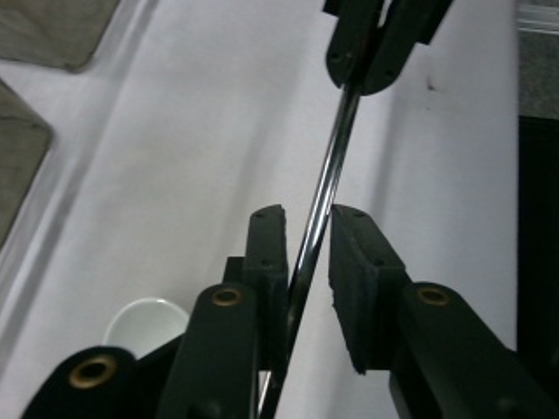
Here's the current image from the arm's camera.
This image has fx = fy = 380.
[INFO] point <248, 137> depth estimate: 0.20 m
[INFO] sensor-to-point <533, 252> distance: 0.23 m
[INFO] 3D distance between point <182, 302> and point <89, 137>: 0.11 m
